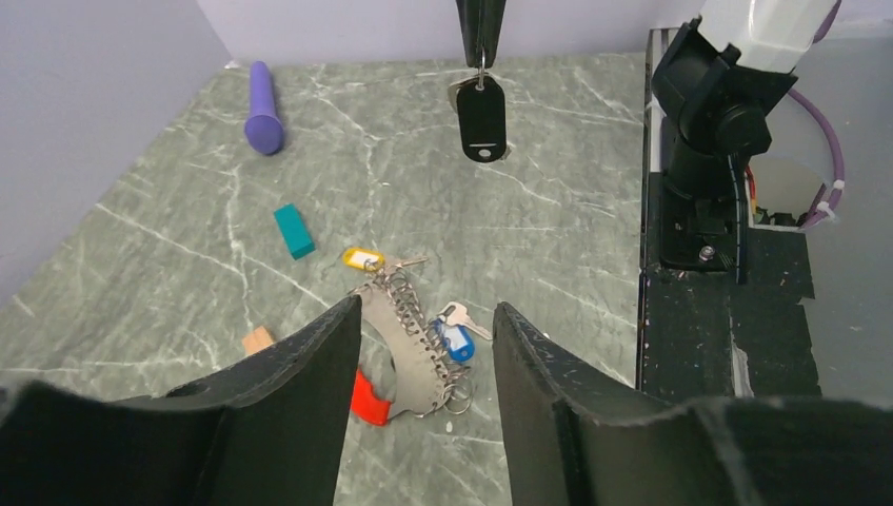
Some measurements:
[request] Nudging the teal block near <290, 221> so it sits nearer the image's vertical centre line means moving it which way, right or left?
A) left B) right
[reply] B
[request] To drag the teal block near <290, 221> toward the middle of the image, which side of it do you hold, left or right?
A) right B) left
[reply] A
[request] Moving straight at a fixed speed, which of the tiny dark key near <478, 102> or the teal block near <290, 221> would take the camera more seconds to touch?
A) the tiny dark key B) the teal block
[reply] B
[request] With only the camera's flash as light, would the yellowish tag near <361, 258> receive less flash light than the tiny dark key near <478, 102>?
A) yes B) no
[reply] A
